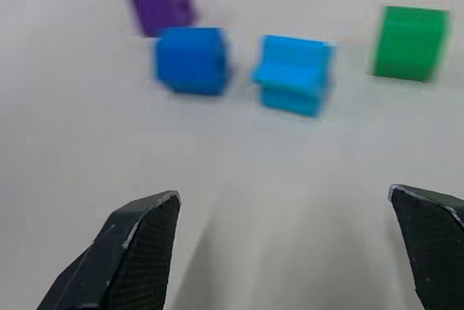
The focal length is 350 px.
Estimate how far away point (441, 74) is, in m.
0.179
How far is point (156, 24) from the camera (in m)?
0.214
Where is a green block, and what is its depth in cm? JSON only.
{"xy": [414, 32], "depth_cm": 15.7}
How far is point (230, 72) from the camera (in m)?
0.194
